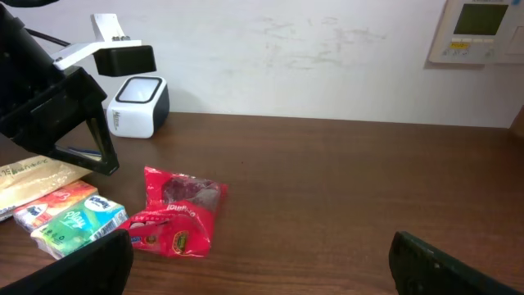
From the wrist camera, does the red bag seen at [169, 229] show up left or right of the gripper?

left

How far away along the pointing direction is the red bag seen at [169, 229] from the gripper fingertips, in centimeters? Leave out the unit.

13.9

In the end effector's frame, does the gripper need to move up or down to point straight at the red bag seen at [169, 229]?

down

